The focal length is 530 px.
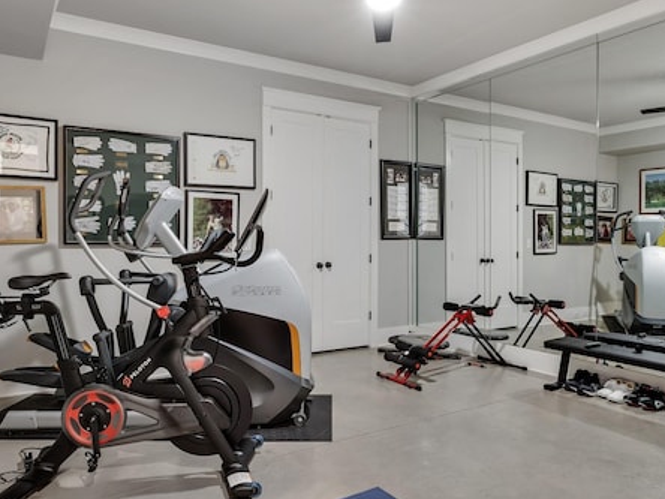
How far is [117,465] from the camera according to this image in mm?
2830

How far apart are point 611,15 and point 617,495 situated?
136 inches

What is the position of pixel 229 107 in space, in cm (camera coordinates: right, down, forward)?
(-96, -132, 494)

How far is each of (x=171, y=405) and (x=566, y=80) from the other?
13.8 feet

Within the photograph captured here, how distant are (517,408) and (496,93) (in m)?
3.07

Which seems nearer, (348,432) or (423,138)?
(348,432)

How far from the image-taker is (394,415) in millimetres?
3680

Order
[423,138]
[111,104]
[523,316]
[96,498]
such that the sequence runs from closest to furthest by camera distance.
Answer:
[96,498] < [111,104] < [523,316] < [423,138]

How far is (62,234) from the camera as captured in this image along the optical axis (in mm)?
4146

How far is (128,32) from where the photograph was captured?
4378mm

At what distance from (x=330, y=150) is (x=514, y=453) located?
349 centimetres

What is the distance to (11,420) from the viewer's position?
3.23 m

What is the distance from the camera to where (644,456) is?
3.03 metres

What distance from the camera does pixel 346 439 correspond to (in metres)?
3.23

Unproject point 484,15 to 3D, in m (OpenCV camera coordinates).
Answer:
(1.20, -1.84, 4.22)

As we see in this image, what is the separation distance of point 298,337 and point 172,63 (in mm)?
2844

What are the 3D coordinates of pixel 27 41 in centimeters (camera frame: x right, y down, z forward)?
(-212, -145, 367)

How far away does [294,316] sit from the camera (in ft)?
10.6

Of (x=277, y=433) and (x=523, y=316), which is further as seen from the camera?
(x=523, y=316)

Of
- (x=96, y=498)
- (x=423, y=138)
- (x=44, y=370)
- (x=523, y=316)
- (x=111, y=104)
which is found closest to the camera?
(x=96, y=498)

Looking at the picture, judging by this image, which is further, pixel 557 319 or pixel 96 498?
pixel 557 319

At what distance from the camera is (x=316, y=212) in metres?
5.47

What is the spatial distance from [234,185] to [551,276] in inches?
119
